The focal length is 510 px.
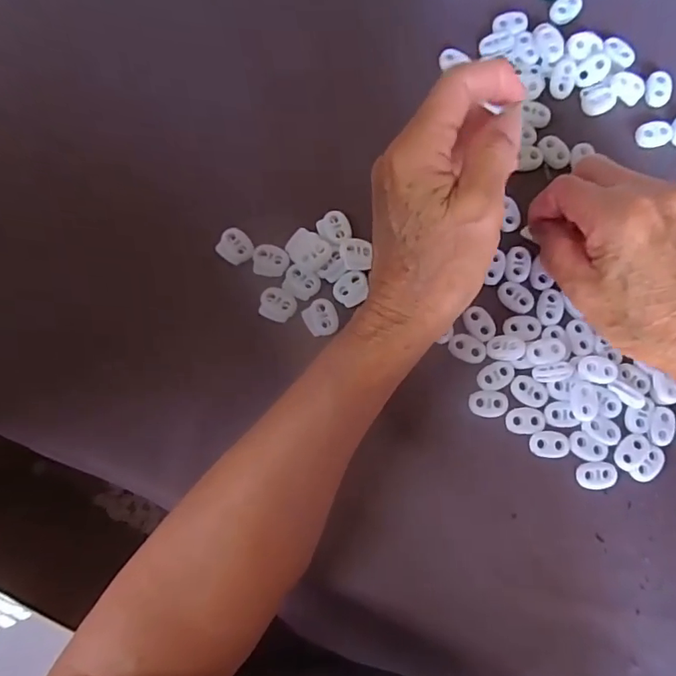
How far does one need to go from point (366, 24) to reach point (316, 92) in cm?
6.1

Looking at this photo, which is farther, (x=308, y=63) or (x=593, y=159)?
(x=308, y=63)

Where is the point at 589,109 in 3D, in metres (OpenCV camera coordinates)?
(0.163, -0.147, 0.327)

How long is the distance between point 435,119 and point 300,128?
194 mm

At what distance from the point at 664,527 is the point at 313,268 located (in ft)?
0.829

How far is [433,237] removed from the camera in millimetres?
222

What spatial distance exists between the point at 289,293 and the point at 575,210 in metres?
0.166

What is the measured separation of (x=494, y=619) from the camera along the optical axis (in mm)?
273

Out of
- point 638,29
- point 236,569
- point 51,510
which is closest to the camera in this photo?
point 236,569

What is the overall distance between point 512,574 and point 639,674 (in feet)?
0.286

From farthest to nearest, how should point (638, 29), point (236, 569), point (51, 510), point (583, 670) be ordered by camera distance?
point (51, 510) > point (638, 29) > point (583, 670) > point (236, 569)

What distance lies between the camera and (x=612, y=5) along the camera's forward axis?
346 mm

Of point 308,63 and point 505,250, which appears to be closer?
point 505,250

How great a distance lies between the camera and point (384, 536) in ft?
0.941

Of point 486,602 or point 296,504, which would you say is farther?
point 486,602

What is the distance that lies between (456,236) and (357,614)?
22.7 cm

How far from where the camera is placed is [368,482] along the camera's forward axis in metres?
0.291

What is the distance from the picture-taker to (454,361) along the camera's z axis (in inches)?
11.61

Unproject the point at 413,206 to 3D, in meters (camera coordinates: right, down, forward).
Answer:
(0.034, -0.057, 0.223)

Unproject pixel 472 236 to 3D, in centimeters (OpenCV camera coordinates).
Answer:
(5.9, -4.4, 22.1)

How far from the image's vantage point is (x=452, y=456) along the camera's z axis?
289mm

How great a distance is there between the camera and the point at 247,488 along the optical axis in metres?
0.238

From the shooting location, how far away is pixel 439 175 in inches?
8.77
